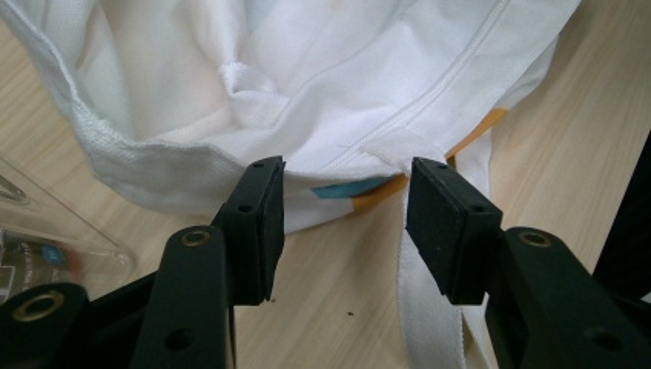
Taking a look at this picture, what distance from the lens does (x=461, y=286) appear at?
8.2 centimetres

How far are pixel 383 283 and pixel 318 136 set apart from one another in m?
0.079

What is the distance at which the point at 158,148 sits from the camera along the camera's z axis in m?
0.090

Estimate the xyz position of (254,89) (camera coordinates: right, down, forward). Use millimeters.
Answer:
(-33, -44, 155)

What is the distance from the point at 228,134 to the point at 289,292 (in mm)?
80

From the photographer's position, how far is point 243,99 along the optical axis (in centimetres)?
14.7

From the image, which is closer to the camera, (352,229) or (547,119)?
(352,229)

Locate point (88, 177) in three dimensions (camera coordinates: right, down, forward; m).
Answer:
(-0.125, -0.004, 0.174)

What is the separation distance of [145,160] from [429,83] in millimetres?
141

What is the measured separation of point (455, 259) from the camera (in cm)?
8.0

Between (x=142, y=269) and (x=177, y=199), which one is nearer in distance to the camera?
(x=177, y=199)

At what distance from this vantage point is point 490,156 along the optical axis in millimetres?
186

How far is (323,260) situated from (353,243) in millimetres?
18

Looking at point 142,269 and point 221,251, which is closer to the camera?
point 221,251

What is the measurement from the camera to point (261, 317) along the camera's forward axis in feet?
0.516

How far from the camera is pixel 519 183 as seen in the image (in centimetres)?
18.3

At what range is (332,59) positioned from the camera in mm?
200

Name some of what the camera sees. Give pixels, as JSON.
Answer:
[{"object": "hem", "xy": [338, 165]}]
